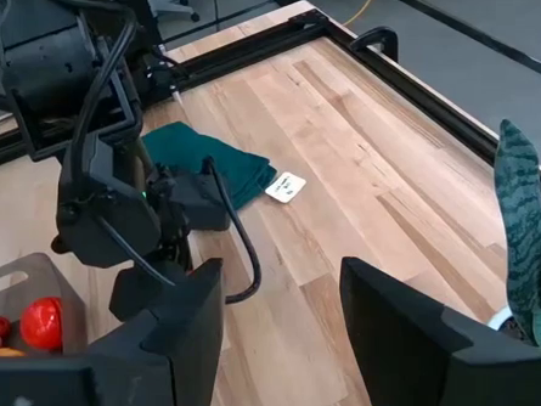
Estimate the camera's range to the point at <174, 26>.
301.1 centimetres
When you look at this picture and think about how far things are from the camera, which would you say is nearer, the point at <294, 266> or the point at <411, 16>?
The point at <294, 266>
Which object lies further away from the lens, the point at <184, 365> or the point at <326, 197>?
The point at <326, 197>
